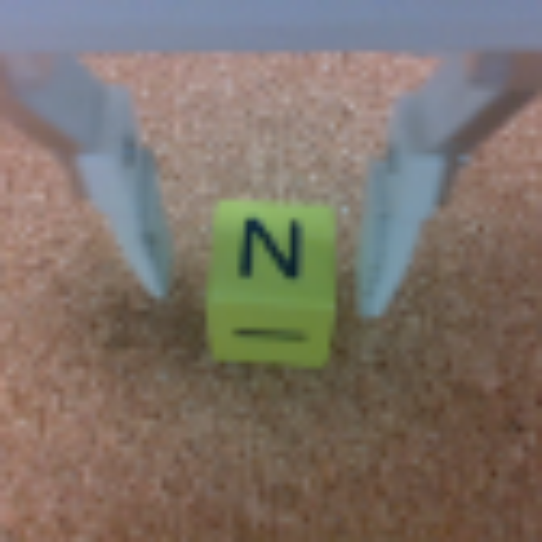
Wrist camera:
Depth reading at the yellow block seen at <274, 280>? 17.9 centimetres
How much distance separates the camera from the spot at <41, 293>? 21.4 centimetres
From the camera, how far is the spot at <525, 474>? 18.6 centimetres
need distance the spot at <280, 293> to the yellow block seen at <274, 280> 0.4 centimetres
Check whether the spot at <280, 293> lies at a greater depth than the spot at <358, 132>. Write 1 for yes and 0 for no. 0
